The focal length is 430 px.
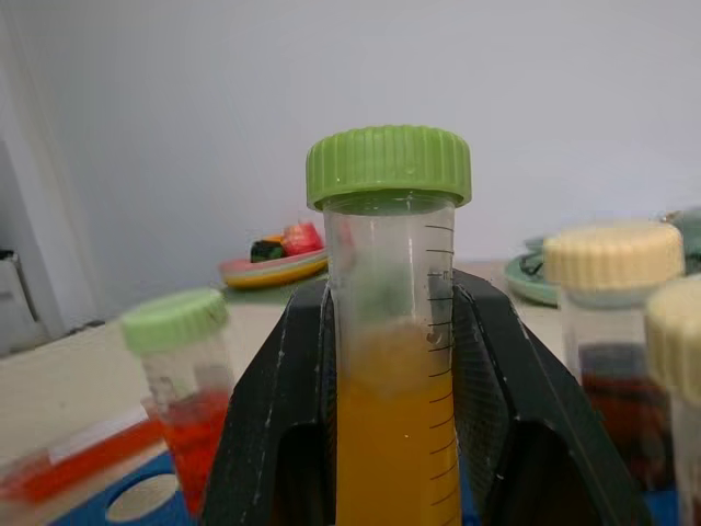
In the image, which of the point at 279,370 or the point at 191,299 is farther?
the point at 191,299

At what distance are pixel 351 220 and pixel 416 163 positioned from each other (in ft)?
0.051

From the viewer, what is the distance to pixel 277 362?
0.224 ft

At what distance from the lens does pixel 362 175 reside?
0.246 ft

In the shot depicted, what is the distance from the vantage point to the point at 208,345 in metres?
0.147

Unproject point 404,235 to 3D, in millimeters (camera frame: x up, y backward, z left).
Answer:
(4, -78, -10)

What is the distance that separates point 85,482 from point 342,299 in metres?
0.252

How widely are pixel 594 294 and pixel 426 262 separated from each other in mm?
75

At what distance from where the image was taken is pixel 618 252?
4.64 inches

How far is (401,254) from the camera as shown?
7.8 cm

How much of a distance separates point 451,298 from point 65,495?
266mm

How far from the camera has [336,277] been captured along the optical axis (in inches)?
3.32

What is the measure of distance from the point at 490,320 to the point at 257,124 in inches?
32.15

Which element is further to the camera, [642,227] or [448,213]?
[642,227]

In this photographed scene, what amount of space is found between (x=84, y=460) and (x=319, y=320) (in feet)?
0.899

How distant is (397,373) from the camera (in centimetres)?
7.9

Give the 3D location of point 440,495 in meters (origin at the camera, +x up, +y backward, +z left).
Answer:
(-0.047, -0.085, -0.018)

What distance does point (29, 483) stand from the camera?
25.7 centimetres

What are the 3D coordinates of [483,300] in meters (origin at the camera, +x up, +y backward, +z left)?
(-0.007, -0.079, -0.024)

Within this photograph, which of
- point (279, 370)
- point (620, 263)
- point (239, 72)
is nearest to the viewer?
point (279, 370)

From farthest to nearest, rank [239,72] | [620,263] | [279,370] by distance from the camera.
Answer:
[239,72] → [620,263] → [279,370]

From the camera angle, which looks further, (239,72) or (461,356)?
(239,72)

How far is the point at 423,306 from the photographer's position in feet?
0.260
